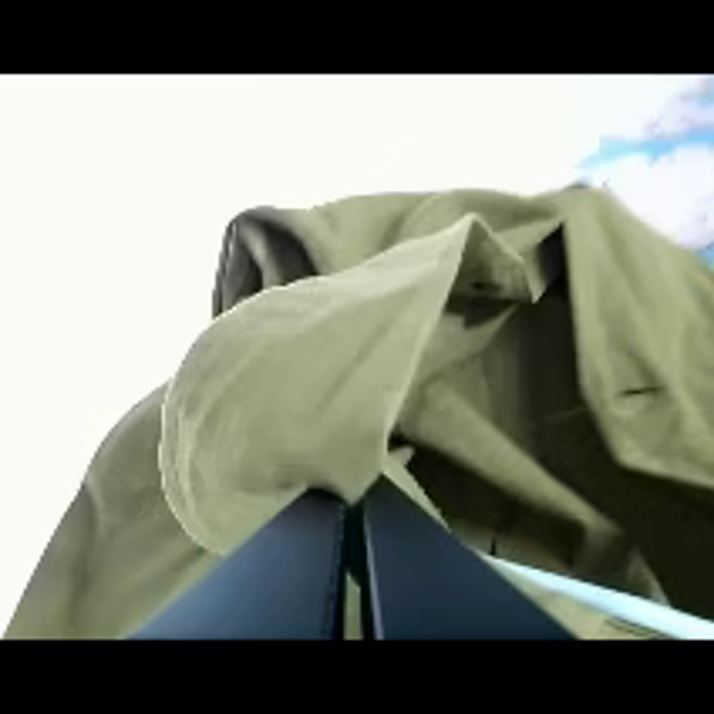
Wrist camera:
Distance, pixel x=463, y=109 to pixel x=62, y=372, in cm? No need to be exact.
About 24 centimetres
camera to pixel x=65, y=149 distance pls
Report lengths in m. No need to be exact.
About 0.31 metres
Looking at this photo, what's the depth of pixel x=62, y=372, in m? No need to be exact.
About 0.31 metres
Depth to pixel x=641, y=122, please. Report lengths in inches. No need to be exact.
About 20 inches
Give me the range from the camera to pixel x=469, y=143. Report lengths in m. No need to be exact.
About 0.42 metres
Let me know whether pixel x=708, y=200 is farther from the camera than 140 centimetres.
Nope
